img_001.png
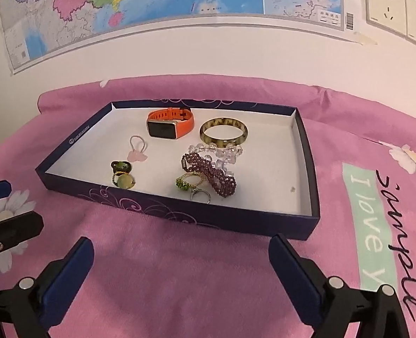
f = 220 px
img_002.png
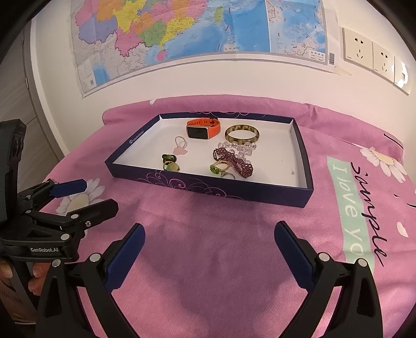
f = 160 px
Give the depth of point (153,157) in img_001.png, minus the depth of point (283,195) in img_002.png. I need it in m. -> 0.095
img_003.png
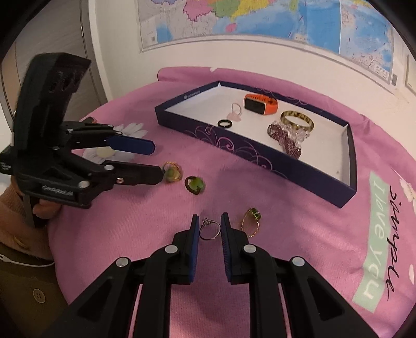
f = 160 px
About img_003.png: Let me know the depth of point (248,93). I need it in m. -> 0.297
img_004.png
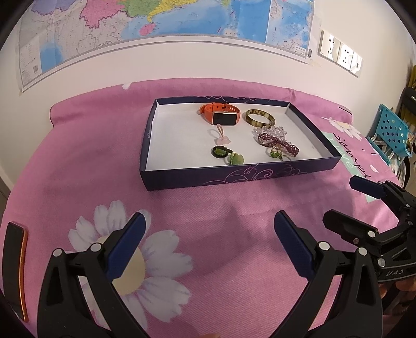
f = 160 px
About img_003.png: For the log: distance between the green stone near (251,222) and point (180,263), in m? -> 0.082
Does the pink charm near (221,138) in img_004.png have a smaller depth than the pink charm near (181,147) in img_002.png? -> Yep.
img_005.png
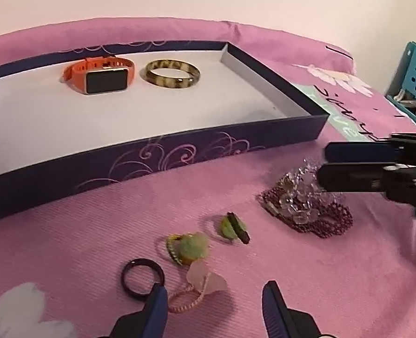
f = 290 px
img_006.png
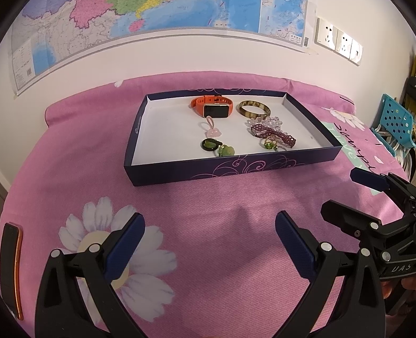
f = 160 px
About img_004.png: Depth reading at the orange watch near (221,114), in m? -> 0.254
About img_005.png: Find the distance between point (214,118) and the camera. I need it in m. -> 0.260
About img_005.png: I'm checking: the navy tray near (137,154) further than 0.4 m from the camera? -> Nope.
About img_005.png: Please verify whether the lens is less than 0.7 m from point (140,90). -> Yep.
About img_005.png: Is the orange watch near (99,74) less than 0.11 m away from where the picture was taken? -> Nope.
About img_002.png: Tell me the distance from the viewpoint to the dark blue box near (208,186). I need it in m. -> 0.181
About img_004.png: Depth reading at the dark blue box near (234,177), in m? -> 0.180
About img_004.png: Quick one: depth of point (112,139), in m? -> 0.233
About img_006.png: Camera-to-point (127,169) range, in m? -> 0.146
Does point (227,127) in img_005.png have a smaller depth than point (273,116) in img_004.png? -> Yep.
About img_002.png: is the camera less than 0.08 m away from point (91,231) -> Nope.
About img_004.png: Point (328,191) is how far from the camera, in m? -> 0.188
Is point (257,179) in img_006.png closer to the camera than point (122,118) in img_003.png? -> Yep.
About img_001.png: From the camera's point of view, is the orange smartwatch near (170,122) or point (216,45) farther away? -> point (216,45)
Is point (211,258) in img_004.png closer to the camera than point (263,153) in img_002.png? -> Yep.
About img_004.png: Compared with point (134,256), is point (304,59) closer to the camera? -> Nope.
